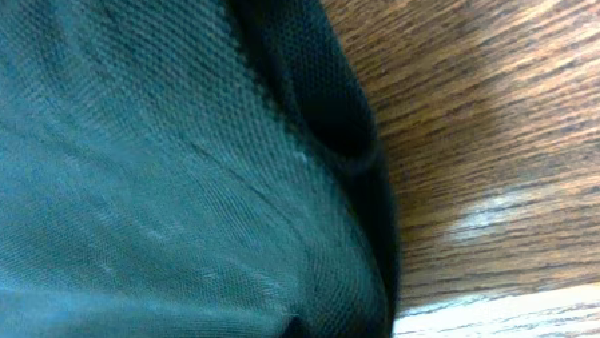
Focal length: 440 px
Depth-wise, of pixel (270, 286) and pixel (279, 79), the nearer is pixel (279, 79).
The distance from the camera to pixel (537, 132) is 6.3 centimeters.
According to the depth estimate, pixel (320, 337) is 8.5 centimeters from the camera.
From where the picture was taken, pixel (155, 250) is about 11.1 centimeters away.
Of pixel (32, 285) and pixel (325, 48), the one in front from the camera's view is pixel (325, 48).
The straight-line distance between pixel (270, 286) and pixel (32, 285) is 9.0 centimeters.
